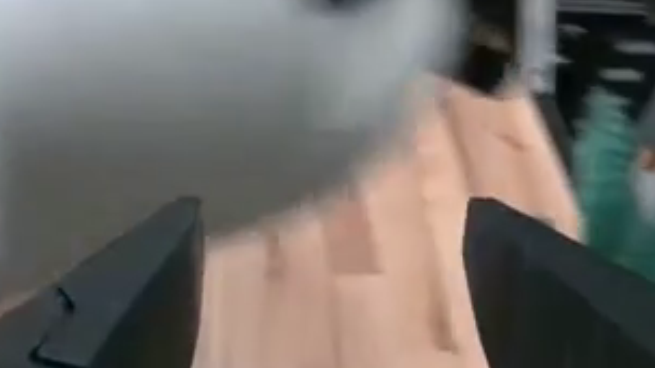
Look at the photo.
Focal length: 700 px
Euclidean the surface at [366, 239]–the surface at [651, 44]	18.4 in
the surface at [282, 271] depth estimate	21.7 in
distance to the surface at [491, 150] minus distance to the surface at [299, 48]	19.0 in
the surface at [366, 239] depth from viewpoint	22.9 in
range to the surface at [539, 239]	3.5 in
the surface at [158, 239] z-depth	3.5 in
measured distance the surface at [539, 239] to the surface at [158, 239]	1.9 in
